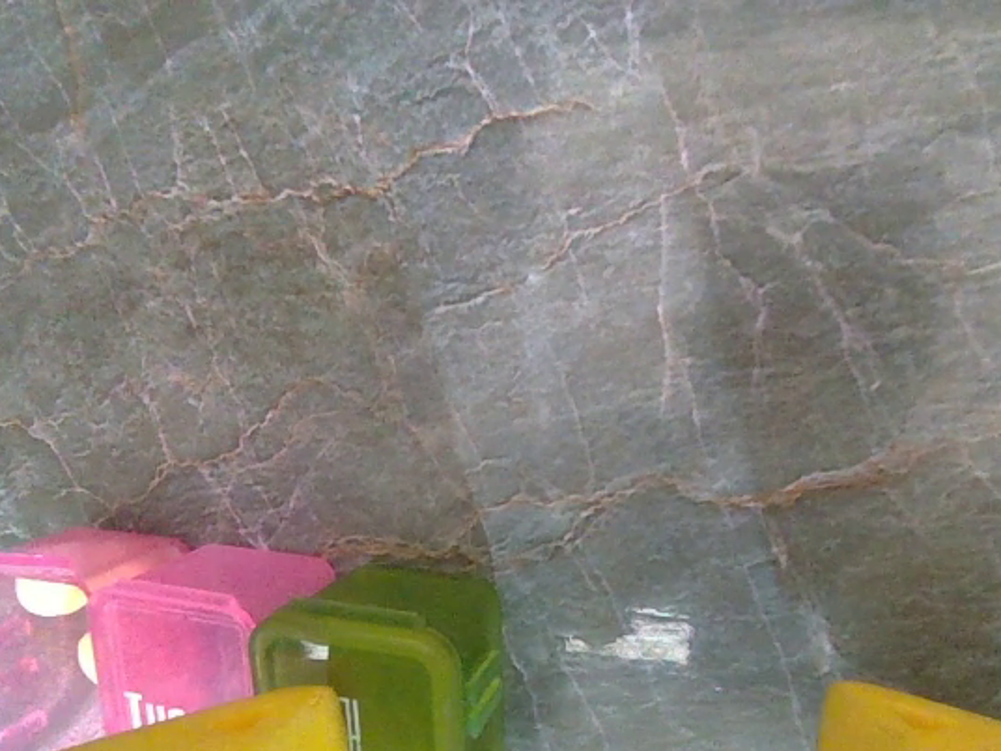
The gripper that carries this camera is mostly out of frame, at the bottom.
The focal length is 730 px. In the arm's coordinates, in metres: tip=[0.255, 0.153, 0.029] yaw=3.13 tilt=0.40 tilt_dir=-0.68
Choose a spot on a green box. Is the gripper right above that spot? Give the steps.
Green box: at (394, 729)
Spot straight below the gripper: (613, 660)
Offset right in the image ≈ -0.021 m
Offset up in the image ≈ 0.000 m
Image right, in the arm's axes = (cos(yaw), sin(yaw)) = (cos(3.13), sin(3.13)) = (-1.000, 0.012)
Image up, in the arm's axes = (-sin(yaw), cos(yaw)) = (-0.012, -1.000)
Move = offset right · image right + offset up · image up = -0.021 · (-1.000, 0.012) + 0.000 · (-0.012, -1.000) = (0.021, 0.000) m
Target = tip + move = (0.255, 0.153) + (0.021, 0.000) = (0.276, 0.153) m
Distance to move = √(0.021² + 0.000²) = 0.021 m
Lined up (within 0.02 m)? 0.021 ≥ 0.02, so no
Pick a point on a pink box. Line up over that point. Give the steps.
Pink box: at (161, 636)
Spot straight below the gripper: (613, 660)
Offset right in the image ≈ -0.058 m
Offset up in the image ≈ 0.006 m
Image right, in the arm's axes = (cos(yaw), sin(yaw)) = (cos(3.13), sin(3.13)) = (-1.000, 0.012)
Image up, in the arm's axes = (-sin(yaw), cos(yaw)) = (-0.012, -1.000)
Move = offset right · image right + offset up · image up = -0.058 · (-1.000, 0.012) + 0.006 · (-0.012, -1.000) = (0.058, -0.007) m
Target = tip + move = (0.255, 0.153) + (0.058, -0.007) = (0.313, 0.146) m
Distance to move = √(0.058² + (-0.007)²) = 0.058 m
Lined up to begin with (within 0.02 m)? 0.058 ≥ 0.02, so no
